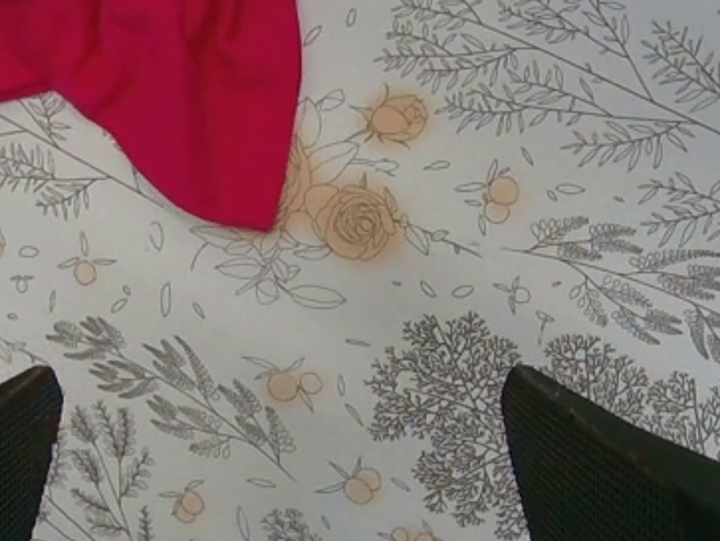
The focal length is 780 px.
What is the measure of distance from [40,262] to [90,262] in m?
0.021

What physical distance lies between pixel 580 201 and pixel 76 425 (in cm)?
20.8

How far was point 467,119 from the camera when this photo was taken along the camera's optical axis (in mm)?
276

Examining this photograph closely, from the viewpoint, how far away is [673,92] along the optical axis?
0.876 ft

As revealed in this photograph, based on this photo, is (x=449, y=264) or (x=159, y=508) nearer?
(x=449, y=264)

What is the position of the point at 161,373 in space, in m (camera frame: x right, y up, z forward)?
(-0.077, -0.040, 0.296)

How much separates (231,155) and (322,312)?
2.59 inches

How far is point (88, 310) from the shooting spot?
298 mm

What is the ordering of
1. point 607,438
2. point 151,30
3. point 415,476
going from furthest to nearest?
point 415,476
point 151,30
point 607,438

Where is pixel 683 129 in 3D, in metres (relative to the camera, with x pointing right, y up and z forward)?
(0.106, 0.046, 0.267)

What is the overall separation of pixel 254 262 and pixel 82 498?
0.397ft

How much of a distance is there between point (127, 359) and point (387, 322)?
102 mm

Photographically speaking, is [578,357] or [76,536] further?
[76,536]

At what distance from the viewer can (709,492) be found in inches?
3.53

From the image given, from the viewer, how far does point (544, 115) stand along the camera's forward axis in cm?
27.2

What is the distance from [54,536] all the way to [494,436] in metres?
0.181

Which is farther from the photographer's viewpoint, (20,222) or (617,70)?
(20,222)

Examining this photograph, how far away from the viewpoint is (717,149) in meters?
0.267

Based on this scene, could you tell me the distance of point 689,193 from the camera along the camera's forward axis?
0.269m

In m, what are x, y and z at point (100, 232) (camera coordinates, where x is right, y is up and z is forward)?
(-0.101, 0.015, 0.295)

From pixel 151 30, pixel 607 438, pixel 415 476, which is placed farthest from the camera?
pixel 415 476

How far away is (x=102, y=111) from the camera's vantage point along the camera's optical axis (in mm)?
282

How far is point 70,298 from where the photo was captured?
0.979 feet
